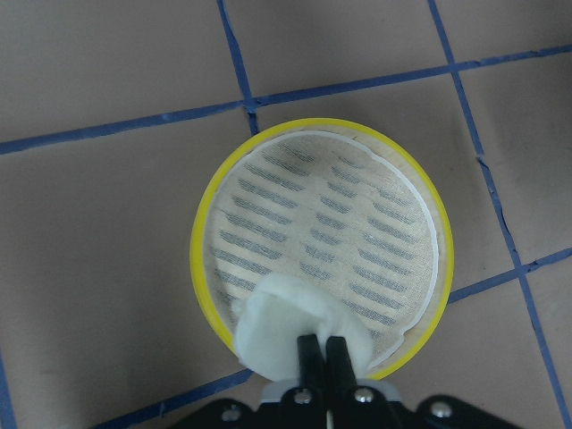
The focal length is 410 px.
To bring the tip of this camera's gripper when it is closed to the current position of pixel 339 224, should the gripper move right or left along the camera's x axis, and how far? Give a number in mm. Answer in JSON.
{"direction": "right", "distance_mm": 33}

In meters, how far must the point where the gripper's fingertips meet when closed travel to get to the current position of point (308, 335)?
0.013

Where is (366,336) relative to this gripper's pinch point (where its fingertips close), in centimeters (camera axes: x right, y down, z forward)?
(2.0, -0.8, 1.0)

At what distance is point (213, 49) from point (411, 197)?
0.234 metres

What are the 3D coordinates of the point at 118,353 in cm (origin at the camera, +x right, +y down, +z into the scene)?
(-13.9, 11.2, 33.8)

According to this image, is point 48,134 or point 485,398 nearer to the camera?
point 48,134

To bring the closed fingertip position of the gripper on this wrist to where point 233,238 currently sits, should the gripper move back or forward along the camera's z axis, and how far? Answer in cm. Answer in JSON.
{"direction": "forward", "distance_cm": 18.5}

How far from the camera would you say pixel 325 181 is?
1.214 ft

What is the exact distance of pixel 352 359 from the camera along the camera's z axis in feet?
0.522

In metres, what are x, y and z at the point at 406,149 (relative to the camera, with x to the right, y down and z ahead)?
(0.124, -0.070, 0.436)

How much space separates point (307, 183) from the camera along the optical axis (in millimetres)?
366

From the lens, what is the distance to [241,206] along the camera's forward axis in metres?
0.350

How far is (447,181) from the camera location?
0.443 meters

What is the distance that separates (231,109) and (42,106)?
0.529 ft

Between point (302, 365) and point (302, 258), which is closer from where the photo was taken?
point (302, 365)

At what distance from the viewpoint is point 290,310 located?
16.4 centimetres

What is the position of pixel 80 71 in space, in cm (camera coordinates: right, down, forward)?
(-18.2, -12.8, 36.4)

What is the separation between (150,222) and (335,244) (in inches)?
6.40

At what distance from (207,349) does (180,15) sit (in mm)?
311

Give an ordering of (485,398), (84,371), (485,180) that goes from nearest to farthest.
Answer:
(84,371) → (485,398) → (485,180)

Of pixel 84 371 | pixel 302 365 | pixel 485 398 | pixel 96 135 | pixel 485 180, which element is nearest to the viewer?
pixel 302 365

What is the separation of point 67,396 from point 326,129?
0.987 ft

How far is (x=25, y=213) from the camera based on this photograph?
0.336 meters

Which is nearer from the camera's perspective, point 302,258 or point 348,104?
point 302,258

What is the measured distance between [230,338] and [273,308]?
0.495ft

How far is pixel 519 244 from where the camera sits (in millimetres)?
455

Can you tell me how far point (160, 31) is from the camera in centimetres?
38.8
